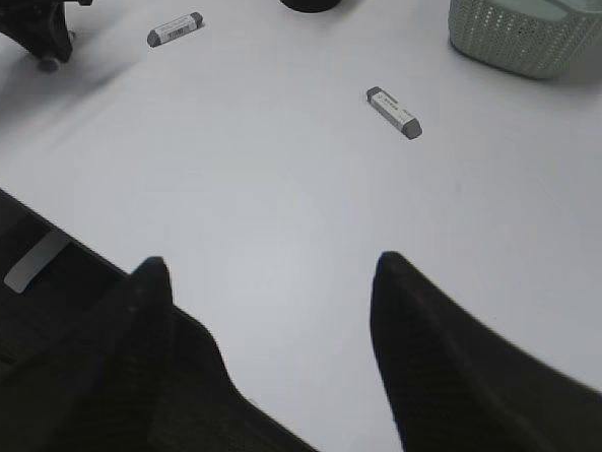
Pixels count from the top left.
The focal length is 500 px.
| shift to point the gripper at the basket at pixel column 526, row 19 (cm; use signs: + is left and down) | [-22.9, -2.6] |
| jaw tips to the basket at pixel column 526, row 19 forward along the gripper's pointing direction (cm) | 35.8 |
